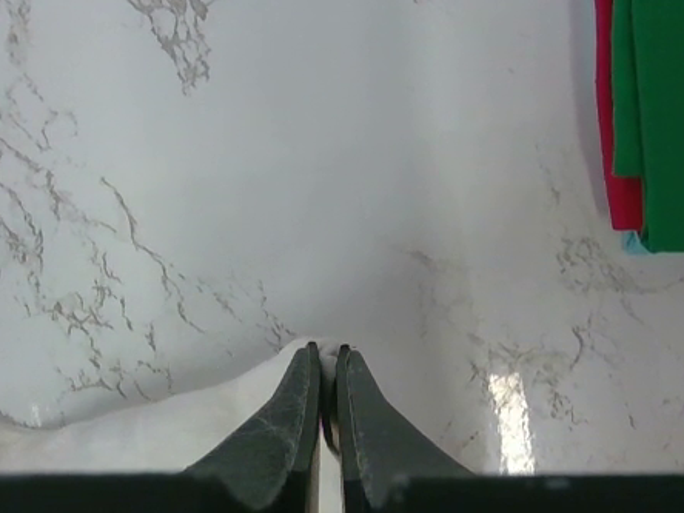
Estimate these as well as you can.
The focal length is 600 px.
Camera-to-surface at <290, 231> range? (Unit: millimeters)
about 218 mm
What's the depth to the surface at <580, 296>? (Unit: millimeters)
about 204 mm
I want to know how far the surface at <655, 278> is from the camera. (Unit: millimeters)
about 200 mm
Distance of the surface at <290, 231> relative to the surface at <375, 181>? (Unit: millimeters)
about 35 mm
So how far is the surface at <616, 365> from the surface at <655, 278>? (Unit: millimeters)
about 32 mm
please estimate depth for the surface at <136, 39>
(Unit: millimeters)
about 227 mm
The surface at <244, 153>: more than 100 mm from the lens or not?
yes
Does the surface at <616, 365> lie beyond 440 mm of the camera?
no
